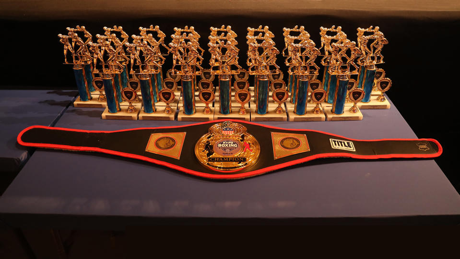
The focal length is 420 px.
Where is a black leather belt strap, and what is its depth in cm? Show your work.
Pixel: (195, 131)
Opposite edges: (17, 140), (440, 151)
Apparent size = sqrt((440 - 17)^2 + (151 - 140)^2) = 423 px
Actual size ≈ 130.6 cm
Distance = focal length * actual size / apparent size = 420 * 130.6 / 423 = 129.7 cm
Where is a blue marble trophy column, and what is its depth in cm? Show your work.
Pixel: (340, 94)
Opposite edges: (336, 114), (343, 74)
Apparent size = sqrt((343 - 336)^2 + (114 - 74)^2) = 41 px
Actual size ≈ 13.5 cm
Distance = focal length * actual size / apparent size = 420 * 13.5 / 41 = 138.3 cm
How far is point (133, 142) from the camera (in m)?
1.316
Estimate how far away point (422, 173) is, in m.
1.212
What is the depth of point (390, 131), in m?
1.388
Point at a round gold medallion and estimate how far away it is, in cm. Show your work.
Pixel: (227, 147)
Opposite edges: (194, 148), (260, 147)
Apparent size = sqrt((260 - 194)^2 + (148 - 147)^2) = 66 px
Actual size ≈ 19.7 cm
Distance = focal length * actual size / apparent size = 420 * 19.7 / 66 = 125.4 cm
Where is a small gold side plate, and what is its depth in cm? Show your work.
Pixel: (166, 144)
Opposite edges: (147, 145), (183, 143)
Apparent size = sqrt((183 - 147)^2 + (145 - 143)^2) = 36 px
Actual size ≈ 11.3 cm
Distance = focal length * actual size / apparent size = 420 * 11.3 / 36 = 131.8 cm
